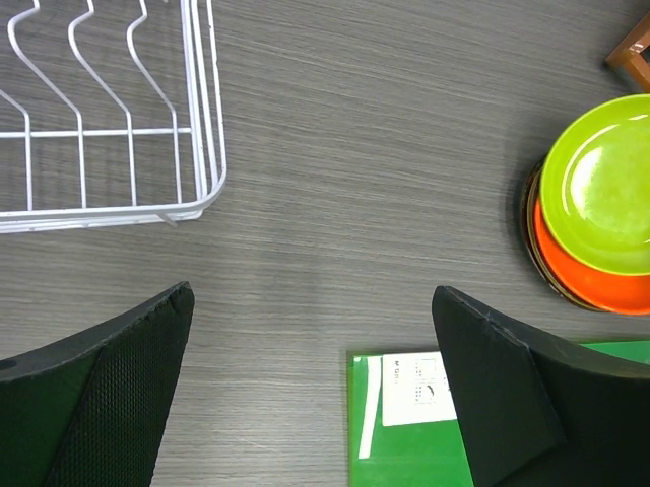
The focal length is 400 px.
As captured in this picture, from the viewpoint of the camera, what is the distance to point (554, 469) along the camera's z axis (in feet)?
0.256

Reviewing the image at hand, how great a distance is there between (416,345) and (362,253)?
0.283 feet

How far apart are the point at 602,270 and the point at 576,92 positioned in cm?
19.0

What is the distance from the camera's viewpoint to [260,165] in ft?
1.019

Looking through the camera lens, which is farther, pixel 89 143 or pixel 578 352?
pixel 89 143

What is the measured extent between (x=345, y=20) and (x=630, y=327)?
390 mm

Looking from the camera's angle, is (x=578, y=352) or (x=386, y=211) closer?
(x=578, y=352)

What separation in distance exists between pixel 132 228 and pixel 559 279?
34.1cm

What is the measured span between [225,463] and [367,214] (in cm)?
21.0

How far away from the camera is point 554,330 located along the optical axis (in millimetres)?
354

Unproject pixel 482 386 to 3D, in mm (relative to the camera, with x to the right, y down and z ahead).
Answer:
(42, 38, 106)

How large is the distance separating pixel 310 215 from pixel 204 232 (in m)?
0.081

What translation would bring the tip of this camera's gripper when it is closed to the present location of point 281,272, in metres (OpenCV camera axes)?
(-0.030, 0.002, 0.152)

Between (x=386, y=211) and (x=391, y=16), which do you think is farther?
(x=391, y=16)

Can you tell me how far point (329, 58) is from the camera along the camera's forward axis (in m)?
0.341

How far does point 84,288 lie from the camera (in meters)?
0.266

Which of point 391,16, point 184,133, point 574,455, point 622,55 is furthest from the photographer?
point 622,55

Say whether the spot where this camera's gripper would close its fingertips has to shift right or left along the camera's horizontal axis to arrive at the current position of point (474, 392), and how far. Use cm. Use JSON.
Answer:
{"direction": "right", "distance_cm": 4.5}

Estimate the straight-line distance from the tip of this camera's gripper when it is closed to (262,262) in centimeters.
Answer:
15.6

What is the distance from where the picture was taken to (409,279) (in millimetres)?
327

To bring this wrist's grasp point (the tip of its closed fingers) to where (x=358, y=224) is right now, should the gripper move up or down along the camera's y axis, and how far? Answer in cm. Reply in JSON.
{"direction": "up", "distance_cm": 3.5}

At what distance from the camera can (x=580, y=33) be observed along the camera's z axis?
0.421 m

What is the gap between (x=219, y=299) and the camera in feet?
0.941

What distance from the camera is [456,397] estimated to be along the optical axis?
0.126 meters

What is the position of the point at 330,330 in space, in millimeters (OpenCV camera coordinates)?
(3, 64, 304)

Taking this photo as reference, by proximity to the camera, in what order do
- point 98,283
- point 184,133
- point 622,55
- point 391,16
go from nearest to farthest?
point 98,283
point 184,133
point 391,16
point 622,55

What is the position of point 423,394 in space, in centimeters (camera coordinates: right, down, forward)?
(7.4, 11.3, 30.1)
